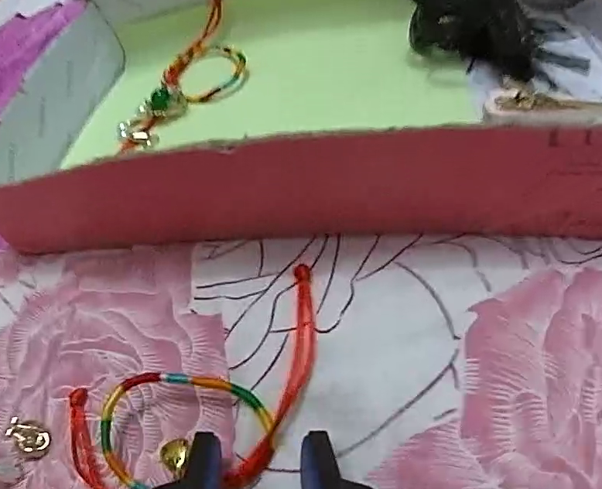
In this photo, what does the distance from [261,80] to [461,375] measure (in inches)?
6.46

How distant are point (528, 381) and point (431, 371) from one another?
0.090 feet

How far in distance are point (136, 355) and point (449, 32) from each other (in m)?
0.18

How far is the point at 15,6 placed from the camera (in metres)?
0.57

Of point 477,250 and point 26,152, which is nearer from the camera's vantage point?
point 477,250

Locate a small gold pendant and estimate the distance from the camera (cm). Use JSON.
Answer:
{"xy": [29, 438], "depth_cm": 13.4}

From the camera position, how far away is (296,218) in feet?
0.48

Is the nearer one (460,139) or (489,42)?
(460,139)

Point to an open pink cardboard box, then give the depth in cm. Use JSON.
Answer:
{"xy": [334, 204], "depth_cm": 13.9}

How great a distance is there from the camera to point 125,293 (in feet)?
0.53

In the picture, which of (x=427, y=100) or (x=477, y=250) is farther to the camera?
(x=427, y=100)

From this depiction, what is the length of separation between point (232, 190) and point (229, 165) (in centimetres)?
1.2

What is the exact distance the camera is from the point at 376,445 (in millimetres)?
112

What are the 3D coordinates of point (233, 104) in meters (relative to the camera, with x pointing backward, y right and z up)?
(-0.213, -0.030, 0.066)

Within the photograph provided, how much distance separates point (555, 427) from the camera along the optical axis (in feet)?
0.34

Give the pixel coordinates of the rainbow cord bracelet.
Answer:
(179, 390)

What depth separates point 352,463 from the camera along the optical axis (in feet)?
0.36

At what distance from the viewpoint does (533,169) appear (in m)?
0.11

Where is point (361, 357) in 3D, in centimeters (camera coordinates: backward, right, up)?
(-12.7, 1.7, -3.1)

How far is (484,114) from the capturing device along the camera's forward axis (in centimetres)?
17.0
